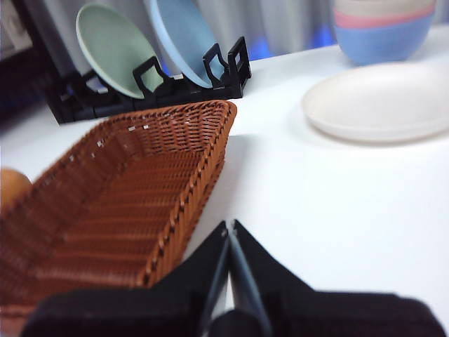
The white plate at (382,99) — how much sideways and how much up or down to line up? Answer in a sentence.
Centering the claw on the white plate at (382,99) means moving it 21 cm right and 0 cm up.
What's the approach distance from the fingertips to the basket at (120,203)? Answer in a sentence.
The approach depth from the fingertips to the basket at (120,203) is about 21 cm.
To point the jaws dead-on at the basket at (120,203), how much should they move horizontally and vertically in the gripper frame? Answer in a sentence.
In the gripper frame, pointing the fingers straight at the basket at (120,203) calls for a shift of 13 cm left and 10 cm down.
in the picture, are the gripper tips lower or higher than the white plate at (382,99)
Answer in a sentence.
The gripper tips are lower in the picture.
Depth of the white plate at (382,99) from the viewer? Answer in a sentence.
Measured from the camera, the white plate at (382,99) is 44 cm away.
